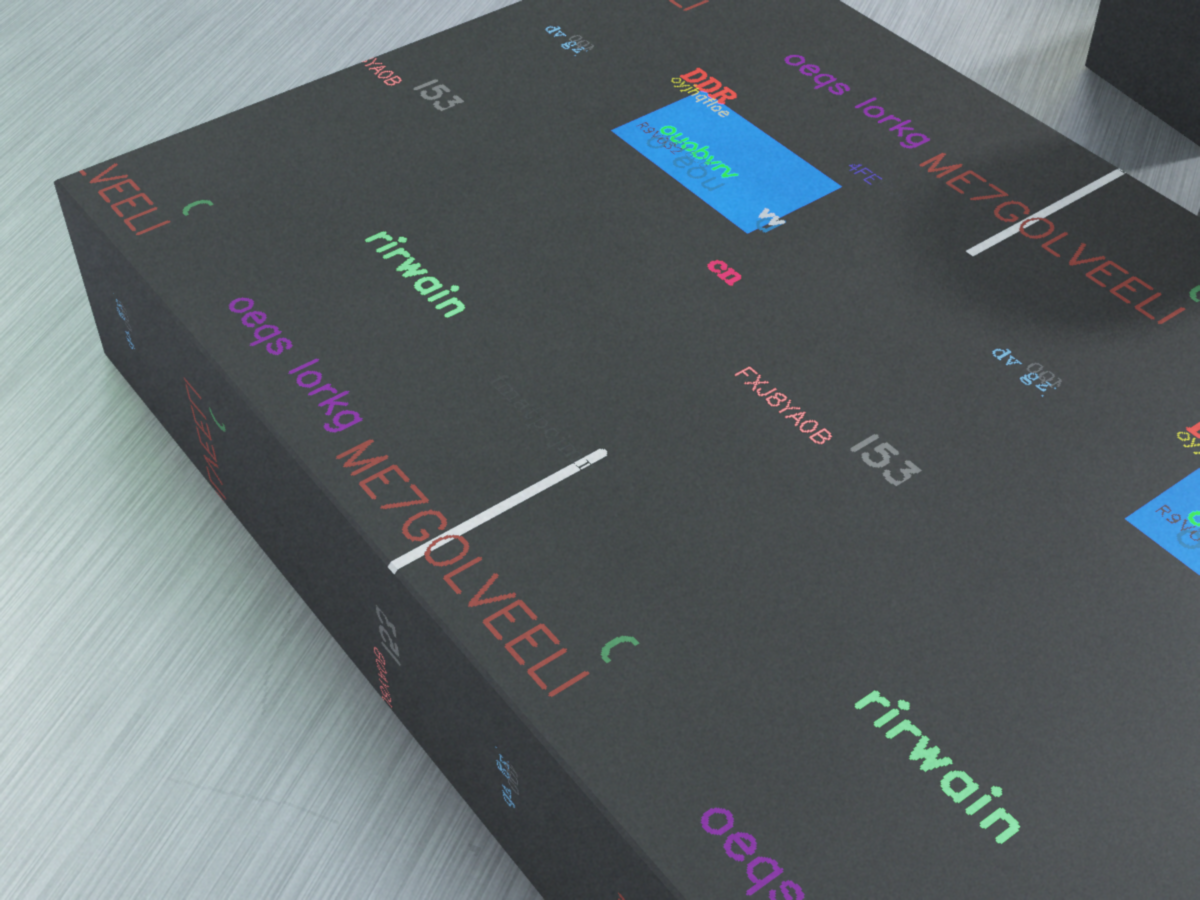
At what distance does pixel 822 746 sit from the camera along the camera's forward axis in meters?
0.26

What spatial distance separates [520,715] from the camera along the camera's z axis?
0.27 metres

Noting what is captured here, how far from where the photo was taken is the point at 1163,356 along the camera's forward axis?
0.33 metres

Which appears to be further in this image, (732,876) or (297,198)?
(297,198)

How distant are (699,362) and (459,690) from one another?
0.275 feet

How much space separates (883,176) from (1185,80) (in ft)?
0.48

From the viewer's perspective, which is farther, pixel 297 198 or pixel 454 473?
pixel 297 198

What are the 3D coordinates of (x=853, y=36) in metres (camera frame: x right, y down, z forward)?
(0.064, -0.104, 0.409)

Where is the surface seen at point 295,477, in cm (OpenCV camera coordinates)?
(-5.8, 0.5, 31.1)

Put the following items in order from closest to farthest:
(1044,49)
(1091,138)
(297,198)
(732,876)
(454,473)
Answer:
(732,876) < (454,473) < (297,198) < (1091,138) < (1044,49)

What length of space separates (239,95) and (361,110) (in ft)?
0.38

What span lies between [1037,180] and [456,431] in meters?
0.15

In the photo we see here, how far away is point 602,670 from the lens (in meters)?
0.27

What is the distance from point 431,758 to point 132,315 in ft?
0.40

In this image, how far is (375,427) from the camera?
1.021 feet

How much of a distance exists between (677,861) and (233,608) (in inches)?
5.54

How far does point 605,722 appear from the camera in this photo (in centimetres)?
26.3

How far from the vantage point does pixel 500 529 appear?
29.3cm

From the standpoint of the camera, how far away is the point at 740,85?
393 millimetres

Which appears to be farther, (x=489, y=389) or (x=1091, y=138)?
(x=1091, y=138)

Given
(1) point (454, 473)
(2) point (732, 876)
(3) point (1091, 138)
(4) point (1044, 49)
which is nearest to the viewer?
(2) point (732, 876)

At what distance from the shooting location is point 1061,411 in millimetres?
314

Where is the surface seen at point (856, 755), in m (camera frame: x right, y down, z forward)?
(0.041, 0.049, 0.259)
